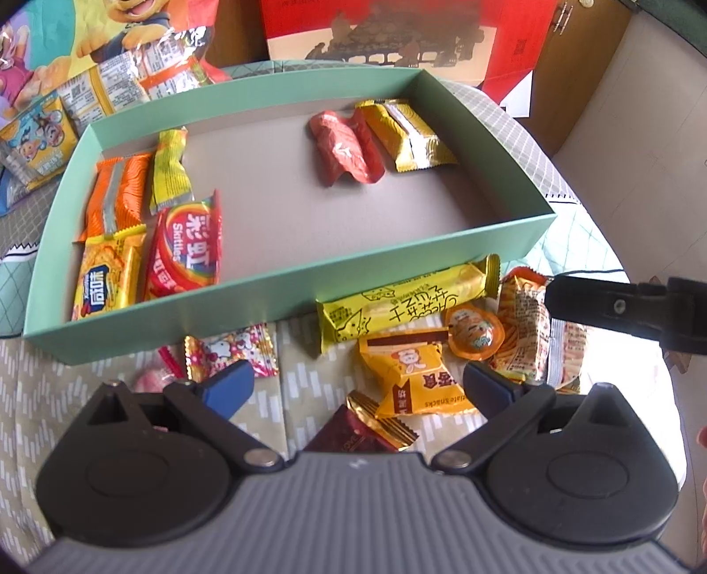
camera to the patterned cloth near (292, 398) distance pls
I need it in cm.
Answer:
Approx. 19.1 cm
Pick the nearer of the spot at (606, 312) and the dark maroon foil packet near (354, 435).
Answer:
The spot at (606, 312)
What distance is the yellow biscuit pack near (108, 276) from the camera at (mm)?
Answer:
Approx. 184 mm
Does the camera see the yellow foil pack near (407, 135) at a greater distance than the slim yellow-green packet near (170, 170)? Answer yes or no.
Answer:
Yes
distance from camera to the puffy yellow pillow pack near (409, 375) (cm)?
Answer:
Approx. 17.6 cm
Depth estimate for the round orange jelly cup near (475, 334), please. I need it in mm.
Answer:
Approx. 204 mm
